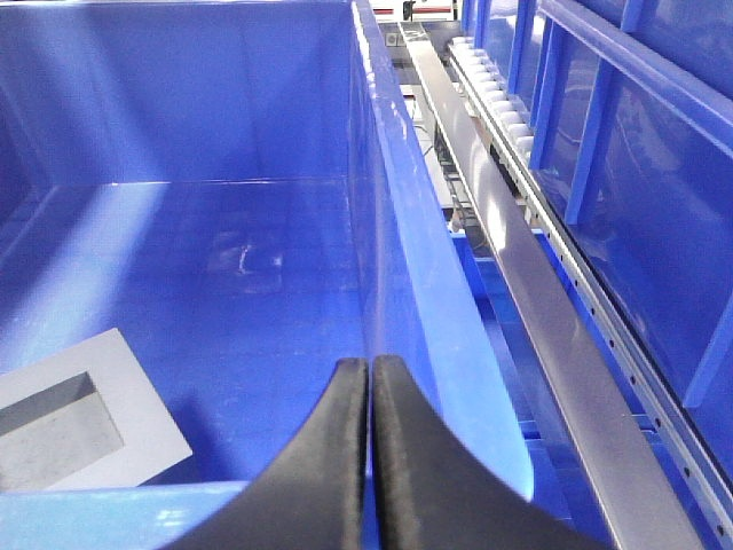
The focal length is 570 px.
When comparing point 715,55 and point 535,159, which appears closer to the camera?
point 715,55

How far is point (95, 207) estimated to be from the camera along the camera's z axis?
52.9cm

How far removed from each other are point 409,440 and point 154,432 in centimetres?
18.7

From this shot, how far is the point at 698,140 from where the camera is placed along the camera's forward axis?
1.057ft

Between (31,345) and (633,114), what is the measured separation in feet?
1.438

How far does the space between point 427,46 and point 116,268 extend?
2.014 ft

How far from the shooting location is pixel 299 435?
0.086 meters

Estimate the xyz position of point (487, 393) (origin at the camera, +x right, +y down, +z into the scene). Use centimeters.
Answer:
(3.2, 3.5, 14.7)

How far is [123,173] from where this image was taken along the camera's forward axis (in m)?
0.558

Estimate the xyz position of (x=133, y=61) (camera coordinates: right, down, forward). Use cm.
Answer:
(-20.0, -17.0, 49.4)

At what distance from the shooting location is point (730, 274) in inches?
11.83

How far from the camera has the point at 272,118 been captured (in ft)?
1.750

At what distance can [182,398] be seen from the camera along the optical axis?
350mm

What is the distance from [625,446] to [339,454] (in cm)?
25.5

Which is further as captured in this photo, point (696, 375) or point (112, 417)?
point (696, 375)

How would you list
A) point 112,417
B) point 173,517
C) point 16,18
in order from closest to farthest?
point 173,517 → point 112,417 → point 16,18

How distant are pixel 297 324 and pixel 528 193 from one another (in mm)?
314

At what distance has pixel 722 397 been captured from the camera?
310 mm

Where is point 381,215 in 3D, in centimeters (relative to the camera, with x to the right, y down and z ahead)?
(0.8, -1.9, 25.8)

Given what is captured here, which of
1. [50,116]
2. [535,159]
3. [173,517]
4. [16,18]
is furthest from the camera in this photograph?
[535,159]

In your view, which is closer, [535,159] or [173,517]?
[173,517]

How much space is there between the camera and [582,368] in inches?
13.05

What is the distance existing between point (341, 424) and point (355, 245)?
375mm
